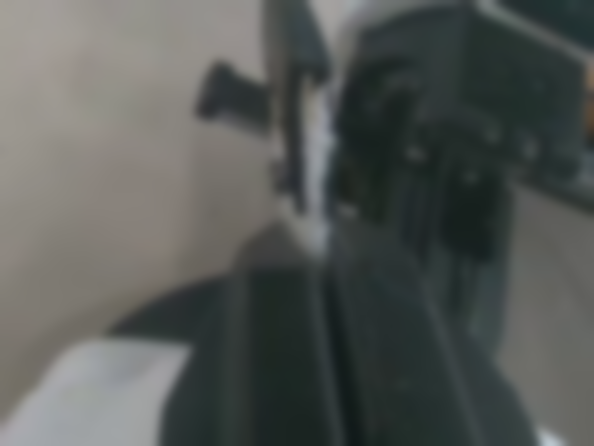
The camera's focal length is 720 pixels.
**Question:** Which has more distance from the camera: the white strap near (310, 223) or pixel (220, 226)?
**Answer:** Pixel (220, 226)

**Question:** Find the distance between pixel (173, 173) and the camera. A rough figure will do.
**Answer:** 22cm

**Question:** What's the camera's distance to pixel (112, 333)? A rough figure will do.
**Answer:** 16cm

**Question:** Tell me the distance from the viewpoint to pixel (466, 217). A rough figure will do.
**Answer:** 16cm

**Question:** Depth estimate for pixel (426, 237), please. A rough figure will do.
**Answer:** 15cm

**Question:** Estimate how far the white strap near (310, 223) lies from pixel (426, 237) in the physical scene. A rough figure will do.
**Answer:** 8cm

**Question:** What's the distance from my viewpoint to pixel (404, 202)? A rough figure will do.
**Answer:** 16cm

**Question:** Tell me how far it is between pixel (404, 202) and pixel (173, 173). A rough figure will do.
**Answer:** 9cm

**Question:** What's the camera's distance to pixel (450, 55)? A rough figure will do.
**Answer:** 15cm

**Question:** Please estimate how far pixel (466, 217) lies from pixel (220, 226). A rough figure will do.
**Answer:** 8cm

